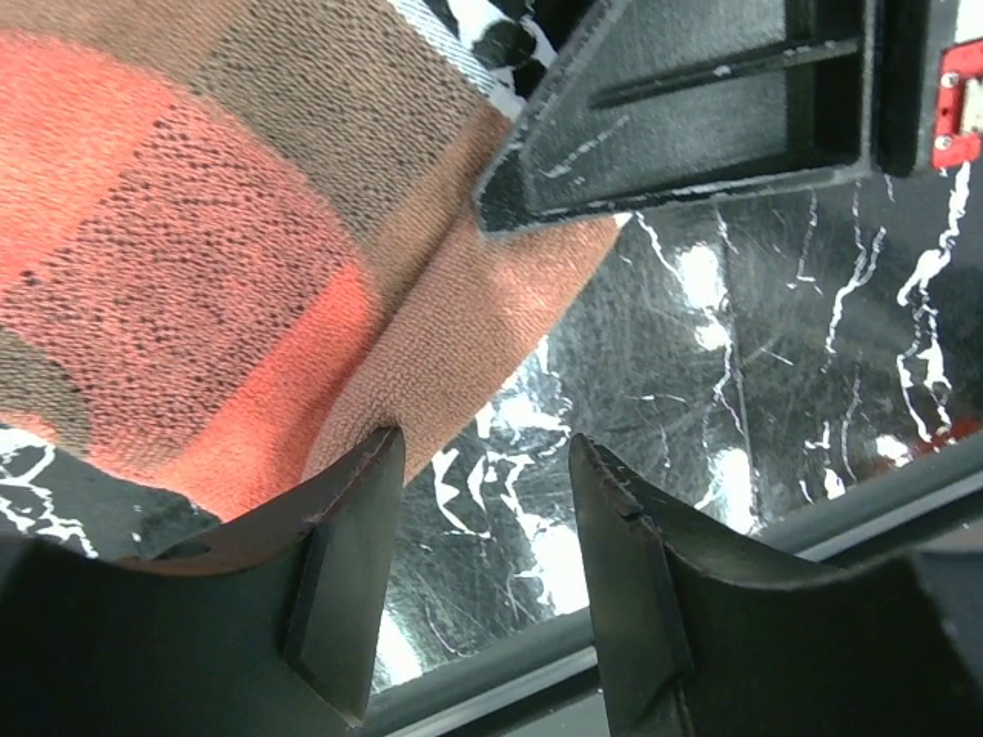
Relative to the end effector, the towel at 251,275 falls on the left.
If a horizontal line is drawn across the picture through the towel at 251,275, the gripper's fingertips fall below it.
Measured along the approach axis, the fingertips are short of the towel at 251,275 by 20 mm.
